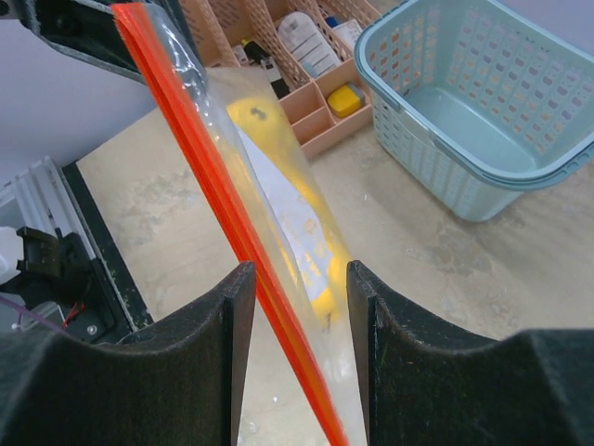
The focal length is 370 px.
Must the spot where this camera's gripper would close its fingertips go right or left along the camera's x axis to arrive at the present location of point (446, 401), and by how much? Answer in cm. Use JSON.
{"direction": "right", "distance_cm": 2.2}

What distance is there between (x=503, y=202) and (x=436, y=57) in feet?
0.860

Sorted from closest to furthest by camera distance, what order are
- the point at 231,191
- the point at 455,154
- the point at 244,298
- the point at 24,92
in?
the point at 244,298
the point at 231,191
the point at 455,154
the point at 24,92

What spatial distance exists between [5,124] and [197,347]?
77.0cm

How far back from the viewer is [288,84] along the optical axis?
0.641 m

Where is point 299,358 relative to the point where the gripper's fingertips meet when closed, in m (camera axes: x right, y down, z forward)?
(-0.001, 0.043, 0.014)

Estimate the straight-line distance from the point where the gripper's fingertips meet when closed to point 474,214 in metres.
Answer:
0.415

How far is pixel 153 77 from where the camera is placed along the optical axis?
0.123 metres

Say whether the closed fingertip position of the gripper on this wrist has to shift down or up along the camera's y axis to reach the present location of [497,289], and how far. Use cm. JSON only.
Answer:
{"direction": "down", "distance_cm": 6.7}

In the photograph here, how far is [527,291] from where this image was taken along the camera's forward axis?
482 mm

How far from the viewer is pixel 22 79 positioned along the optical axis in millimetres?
586

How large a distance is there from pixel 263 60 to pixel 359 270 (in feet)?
2.092

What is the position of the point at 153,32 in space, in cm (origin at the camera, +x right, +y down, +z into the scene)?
(-5.1, -6.7, 12.4)

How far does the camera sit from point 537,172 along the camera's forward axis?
360mm

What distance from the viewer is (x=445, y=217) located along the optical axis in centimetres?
54.0

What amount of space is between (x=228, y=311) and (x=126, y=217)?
0.619m

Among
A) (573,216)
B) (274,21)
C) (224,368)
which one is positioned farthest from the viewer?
(274,21)

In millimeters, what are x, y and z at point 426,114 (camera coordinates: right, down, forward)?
(205, -188, 603)

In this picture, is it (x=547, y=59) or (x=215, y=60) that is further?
(x=215, y=60)

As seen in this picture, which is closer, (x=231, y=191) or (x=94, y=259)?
(x=231, y=191)

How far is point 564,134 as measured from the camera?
47.3 centimetres

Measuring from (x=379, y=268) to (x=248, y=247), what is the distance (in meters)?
0.409

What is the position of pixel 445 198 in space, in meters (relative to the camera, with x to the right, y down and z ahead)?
(0.202, -0.042, 0.517)

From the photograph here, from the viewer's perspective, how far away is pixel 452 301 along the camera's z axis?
1.622 ft

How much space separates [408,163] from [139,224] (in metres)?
0.458

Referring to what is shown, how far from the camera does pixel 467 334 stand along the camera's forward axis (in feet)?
0.242

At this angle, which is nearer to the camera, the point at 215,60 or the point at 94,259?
the point at 94,259
